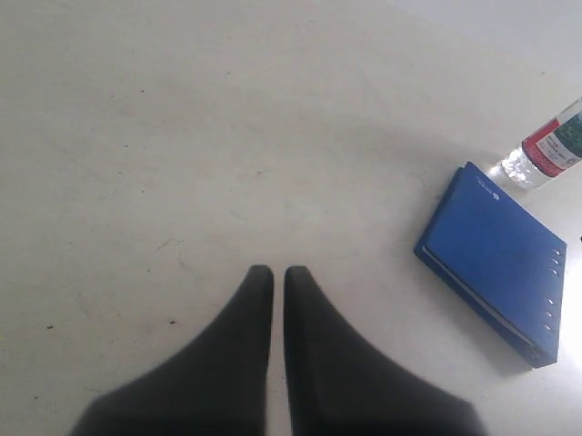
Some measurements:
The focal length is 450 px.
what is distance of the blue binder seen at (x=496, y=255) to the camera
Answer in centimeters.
42.9 cm.
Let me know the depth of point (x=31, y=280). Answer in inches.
9.5 in.
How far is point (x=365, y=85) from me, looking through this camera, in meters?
0.546 m.
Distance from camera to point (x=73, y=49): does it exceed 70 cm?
No.
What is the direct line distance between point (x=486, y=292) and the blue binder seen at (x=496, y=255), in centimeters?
5.5 cm.
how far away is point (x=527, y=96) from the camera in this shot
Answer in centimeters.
80.9 cm.
